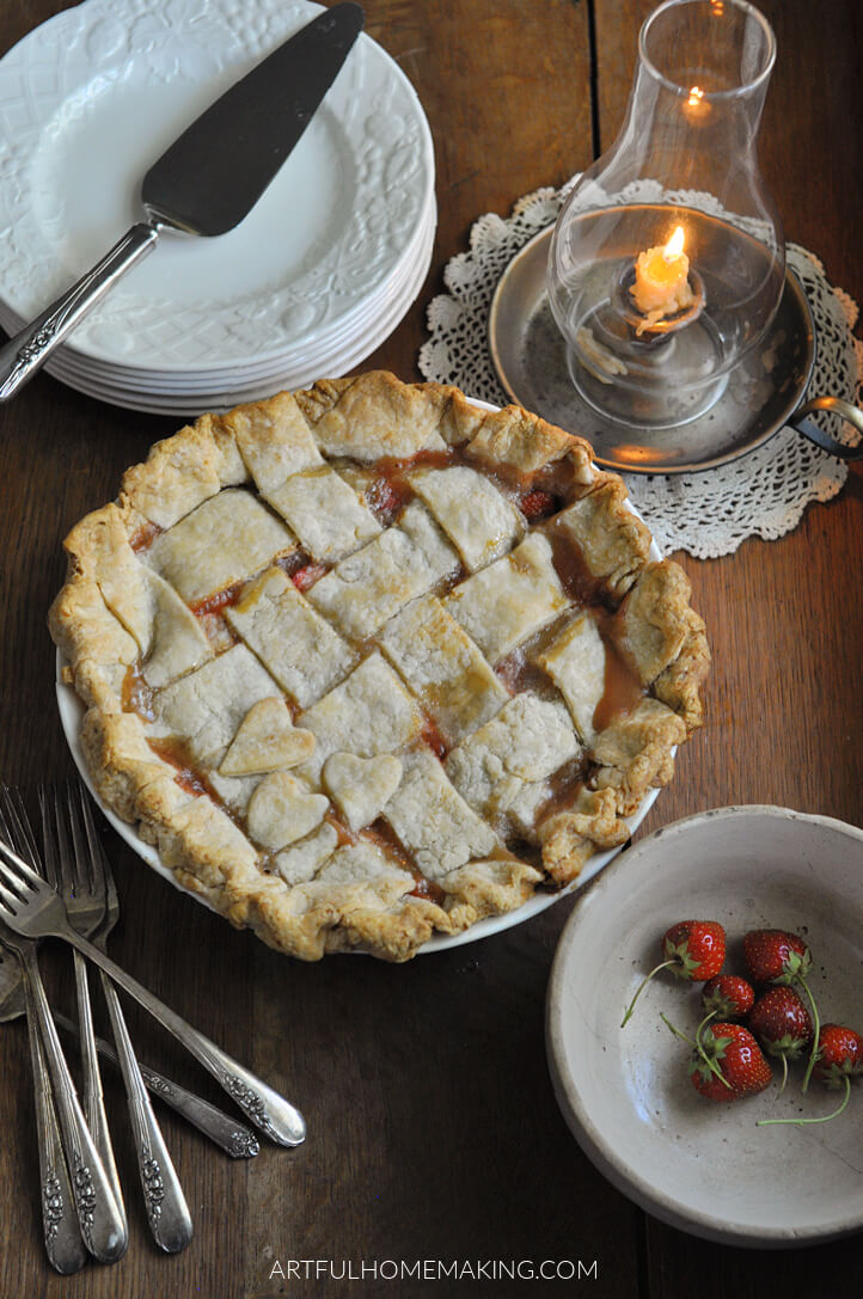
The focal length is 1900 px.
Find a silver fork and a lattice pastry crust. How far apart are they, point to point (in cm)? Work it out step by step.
Silver fork: at (98, 925), depth ~ 75.2 cm
Lattice pastry crust: at (377, 662), depth ~ 74.1 cm
Gap in the image plane ~ 15.2 cm
Depth gap = 75.2 - 74.1 = 1.1 cm
Distance = sqrt(gap in the image plane**2 + depth gap**2) = sqrt(15.2**2 + 1.1**2) = 15.2 cm
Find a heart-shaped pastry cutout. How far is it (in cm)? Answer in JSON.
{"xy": [267, 741], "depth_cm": 72.7}
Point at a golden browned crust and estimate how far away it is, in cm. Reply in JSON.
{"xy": [147, 616], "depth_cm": 75.0}
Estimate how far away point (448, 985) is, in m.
0.756
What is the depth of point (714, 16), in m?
0.783
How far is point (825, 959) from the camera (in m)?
0.733
